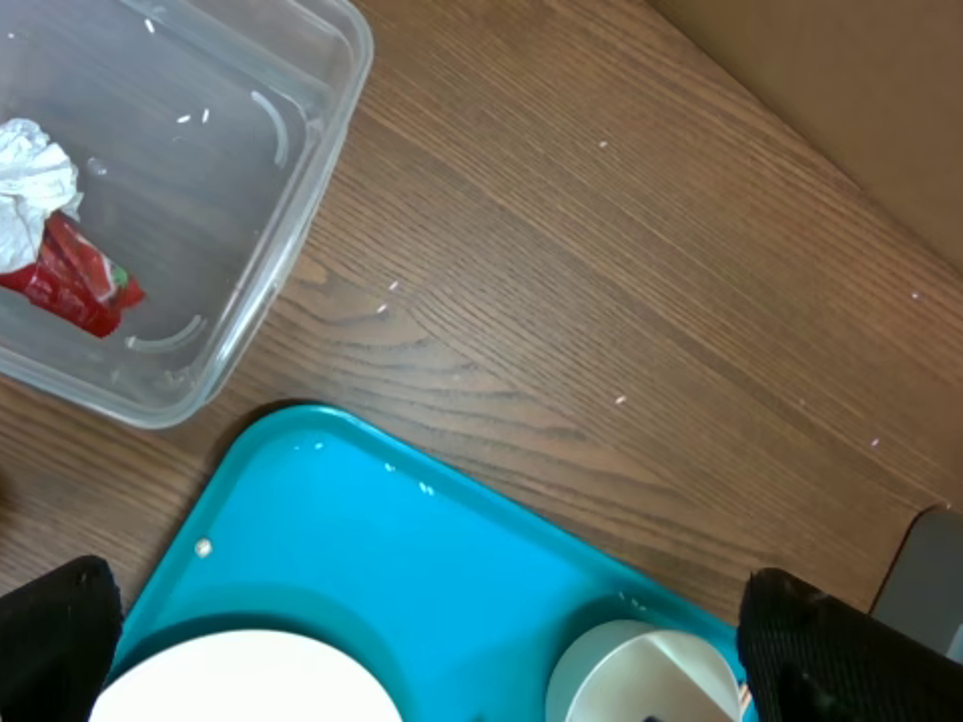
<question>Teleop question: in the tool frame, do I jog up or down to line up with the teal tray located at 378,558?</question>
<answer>Move down.</answer>
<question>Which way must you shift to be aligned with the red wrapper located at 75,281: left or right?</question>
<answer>The red wrapper located at 75,281? left.</answer>
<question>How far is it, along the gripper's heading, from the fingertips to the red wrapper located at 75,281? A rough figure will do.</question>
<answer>Around 21 cm forward.</answer>
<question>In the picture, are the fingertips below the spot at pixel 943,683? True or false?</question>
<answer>False.</answer>
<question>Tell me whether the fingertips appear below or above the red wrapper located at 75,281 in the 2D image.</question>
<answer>The fingertips appear below the red wrapper located at 75,281 in the 2D image.</answer>
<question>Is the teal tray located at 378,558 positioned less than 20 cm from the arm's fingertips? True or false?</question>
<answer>False.</answer>
